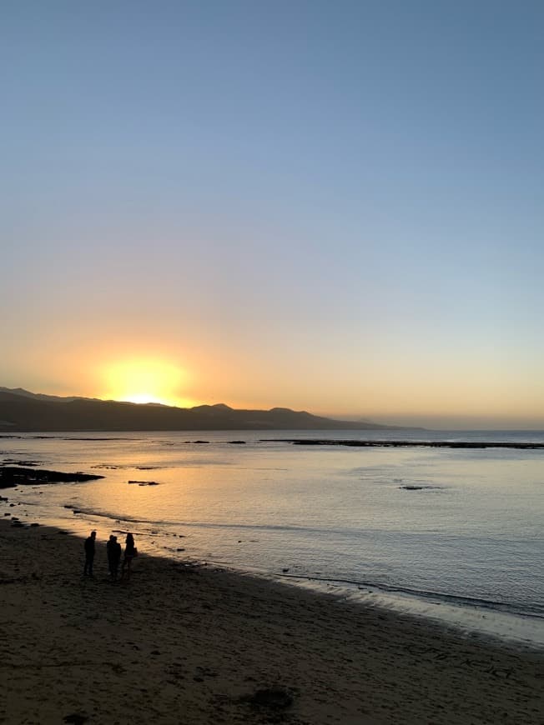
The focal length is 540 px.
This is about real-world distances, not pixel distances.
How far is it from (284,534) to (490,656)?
21065mm

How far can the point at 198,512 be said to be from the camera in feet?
150

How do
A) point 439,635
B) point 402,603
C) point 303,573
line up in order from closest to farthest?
1. point 439,635
2. point 402,603
3. point 303,573

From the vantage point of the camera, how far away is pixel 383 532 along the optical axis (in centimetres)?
3709

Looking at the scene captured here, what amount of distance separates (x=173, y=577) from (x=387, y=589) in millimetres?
9356

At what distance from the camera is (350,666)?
1445cm

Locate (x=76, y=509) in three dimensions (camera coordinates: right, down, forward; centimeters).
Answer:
(-1676, 1261, 4584)

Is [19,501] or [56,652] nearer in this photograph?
[56,652]

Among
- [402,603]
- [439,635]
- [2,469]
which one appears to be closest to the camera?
[439,635]

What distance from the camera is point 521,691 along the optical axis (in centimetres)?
1347

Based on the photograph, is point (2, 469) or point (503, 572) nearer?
point (503, 572)

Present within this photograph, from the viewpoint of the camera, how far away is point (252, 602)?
20.3 m

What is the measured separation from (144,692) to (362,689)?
5.18 metres

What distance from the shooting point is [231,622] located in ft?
58.8

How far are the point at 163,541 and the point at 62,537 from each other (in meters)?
5.84

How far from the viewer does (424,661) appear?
15.2 meters

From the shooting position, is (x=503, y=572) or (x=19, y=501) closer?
(x=503, y=572)

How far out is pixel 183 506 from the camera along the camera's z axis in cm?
4950

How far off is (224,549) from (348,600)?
36.5 ft

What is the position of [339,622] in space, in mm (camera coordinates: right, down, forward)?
(2320, 8976, 18484)

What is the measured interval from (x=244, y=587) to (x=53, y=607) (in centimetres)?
796

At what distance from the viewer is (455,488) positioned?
64250 millimetres

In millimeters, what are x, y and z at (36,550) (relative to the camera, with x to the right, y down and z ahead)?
(-11987, 9569, 27219)
